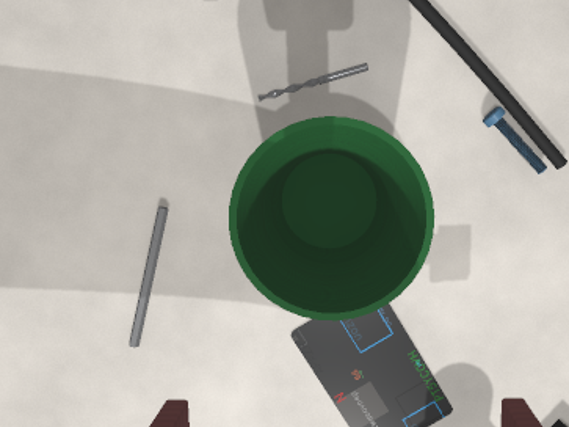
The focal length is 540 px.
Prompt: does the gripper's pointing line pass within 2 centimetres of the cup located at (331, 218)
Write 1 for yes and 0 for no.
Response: 0

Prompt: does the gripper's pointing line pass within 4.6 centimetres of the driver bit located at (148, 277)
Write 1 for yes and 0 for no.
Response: 0

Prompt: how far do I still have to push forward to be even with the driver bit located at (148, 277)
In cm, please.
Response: It's 12.6 centimetres.

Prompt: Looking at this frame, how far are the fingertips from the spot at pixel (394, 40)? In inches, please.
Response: 7.5 inches.

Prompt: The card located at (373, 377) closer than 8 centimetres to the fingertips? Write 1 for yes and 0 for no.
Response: 0

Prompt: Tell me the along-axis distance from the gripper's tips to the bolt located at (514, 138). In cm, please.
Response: About 13.1 centimetres, forward only.

